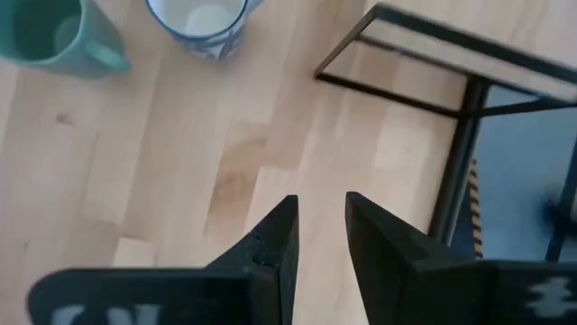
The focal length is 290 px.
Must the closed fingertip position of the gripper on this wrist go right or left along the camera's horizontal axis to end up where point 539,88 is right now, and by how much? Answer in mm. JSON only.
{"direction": "right", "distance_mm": 196}

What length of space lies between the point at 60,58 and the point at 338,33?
0.290 meters

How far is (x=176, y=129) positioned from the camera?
347mm

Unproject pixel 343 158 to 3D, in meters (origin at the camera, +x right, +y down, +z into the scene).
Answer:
(0.073, -0.003, 0.375)

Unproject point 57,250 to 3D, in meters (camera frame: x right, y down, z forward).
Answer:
(-0.268, 0.105, 0.339)

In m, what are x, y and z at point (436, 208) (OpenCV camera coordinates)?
(0.202, 0.064, 0.393)

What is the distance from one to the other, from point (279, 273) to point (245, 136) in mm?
304

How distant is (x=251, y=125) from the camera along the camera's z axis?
35.8 centimetres

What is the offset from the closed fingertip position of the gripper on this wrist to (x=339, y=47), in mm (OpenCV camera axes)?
(37, -121, 154)

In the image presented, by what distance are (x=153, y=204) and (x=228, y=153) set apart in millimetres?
108

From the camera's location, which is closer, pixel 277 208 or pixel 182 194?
pixel 277 208

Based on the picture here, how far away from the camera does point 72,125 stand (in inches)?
13.09

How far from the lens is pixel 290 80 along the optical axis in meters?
0.360

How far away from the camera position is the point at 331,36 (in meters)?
0.363

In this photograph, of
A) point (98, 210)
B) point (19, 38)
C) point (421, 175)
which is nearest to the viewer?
point (19, 38)

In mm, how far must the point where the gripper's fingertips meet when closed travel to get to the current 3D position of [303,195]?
264

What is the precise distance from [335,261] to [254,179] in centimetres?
15.2

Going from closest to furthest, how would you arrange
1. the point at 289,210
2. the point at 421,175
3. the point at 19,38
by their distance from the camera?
1. the point at 289,210
2. the point at 19,38
3. the point at 421,175

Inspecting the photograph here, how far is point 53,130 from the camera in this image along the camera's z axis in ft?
1.083

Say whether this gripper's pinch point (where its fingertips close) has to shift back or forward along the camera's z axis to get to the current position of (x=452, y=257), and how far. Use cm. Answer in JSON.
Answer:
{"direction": "back", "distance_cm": 4.9}

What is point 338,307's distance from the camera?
15.27 inches

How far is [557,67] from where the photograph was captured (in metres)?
0.204

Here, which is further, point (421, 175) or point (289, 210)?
point (421, 175)

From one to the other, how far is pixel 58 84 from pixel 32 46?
50 mm

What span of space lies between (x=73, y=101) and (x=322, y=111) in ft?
0.953

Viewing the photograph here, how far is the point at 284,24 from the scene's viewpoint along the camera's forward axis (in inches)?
13.98
